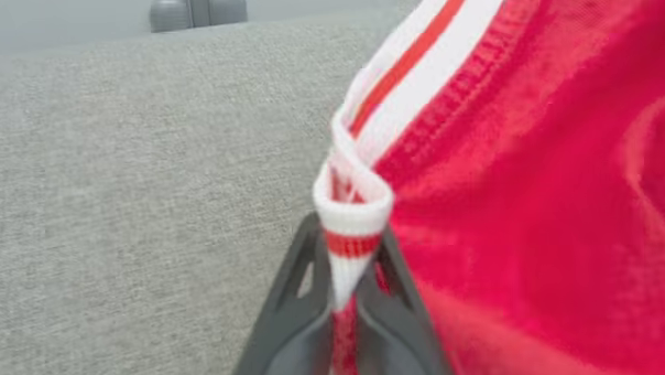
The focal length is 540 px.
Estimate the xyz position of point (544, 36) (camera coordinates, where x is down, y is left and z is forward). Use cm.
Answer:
(-3.4, -4.8, 12.3)

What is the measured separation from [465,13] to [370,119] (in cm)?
3.3

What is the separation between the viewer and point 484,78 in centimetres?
11.9

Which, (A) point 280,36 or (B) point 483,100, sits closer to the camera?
(B) point 483,100

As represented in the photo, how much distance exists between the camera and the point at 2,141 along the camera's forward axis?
213 millimetres

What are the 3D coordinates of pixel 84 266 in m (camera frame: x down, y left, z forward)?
(0.025, 0.080, 0.171)

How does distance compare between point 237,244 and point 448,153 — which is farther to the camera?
point 237,244

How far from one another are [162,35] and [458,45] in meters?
0.23

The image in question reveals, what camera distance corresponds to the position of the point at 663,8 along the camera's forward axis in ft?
0.40

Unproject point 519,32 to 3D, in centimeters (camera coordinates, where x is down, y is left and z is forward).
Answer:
(-3.4, -4.1, 12.1)

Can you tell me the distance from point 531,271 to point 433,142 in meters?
0.04

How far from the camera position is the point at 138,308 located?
0.531 feet

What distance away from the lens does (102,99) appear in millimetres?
240

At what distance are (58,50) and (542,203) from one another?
0.864 ft

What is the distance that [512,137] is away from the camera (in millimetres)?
120

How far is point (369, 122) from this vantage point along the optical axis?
0.384 feet

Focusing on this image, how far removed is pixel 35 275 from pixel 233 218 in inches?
2.57

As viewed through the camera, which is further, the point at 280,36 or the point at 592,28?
the point at 280,36

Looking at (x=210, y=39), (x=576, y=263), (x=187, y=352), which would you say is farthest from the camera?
(x=210, y=39)

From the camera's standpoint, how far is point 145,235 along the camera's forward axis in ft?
0.60

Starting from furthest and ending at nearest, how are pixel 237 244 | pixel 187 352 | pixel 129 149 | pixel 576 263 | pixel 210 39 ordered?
1. pixel 210 39
2. pixel 129 149
3. pixel 237 244
4. pixel 187 352
5. pixel 576 263

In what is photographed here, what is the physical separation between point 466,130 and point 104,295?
119mm

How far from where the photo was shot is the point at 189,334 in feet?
0.52
